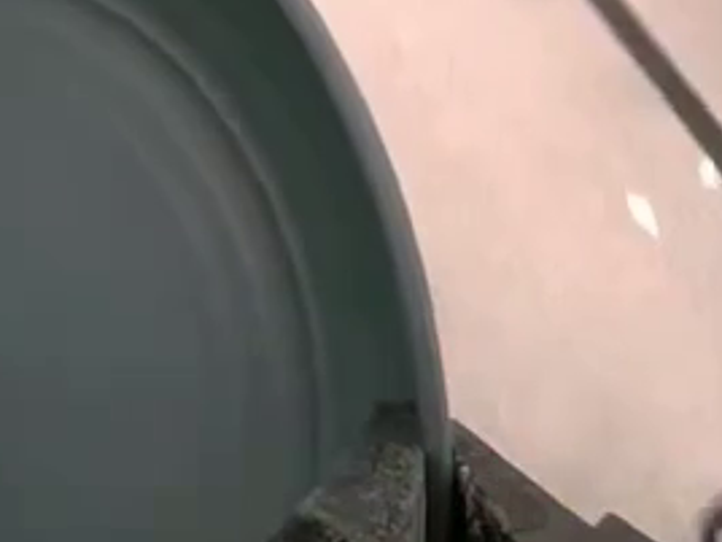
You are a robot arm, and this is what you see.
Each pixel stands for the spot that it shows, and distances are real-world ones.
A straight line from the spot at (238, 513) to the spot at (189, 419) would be 0.017 m long.
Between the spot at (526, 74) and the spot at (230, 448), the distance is 1.293 m.
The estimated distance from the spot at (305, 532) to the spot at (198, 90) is 0.088 m.
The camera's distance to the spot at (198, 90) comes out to 0.140 m.
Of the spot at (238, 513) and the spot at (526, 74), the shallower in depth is the spot at (238, 513).
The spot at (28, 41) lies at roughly 0.147 m from the camera.
